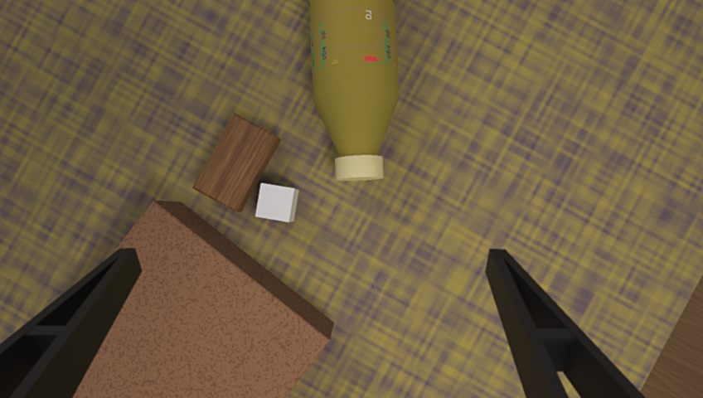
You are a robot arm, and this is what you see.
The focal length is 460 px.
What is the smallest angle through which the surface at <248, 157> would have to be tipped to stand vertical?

Approx. 90°.

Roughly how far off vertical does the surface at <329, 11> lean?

Approx. 60°.

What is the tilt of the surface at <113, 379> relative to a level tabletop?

Approx. 0°.

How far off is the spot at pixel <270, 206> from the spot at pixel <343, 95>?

Approx. 8.5 cm.

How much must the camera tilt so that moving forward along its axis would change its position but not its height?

Approx. 88°.

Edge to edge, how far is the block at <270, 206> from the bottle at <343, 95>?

Approx. 2.8 cm.

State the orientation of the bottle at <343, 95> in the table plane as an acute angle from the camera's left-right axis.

Approx. 88°.

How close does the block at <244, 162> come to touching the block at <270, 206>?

Approx. 0.7 cm.

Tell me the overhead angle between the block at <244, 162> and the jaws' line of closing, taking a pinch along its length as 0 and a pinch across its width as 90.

Approx. 61°.

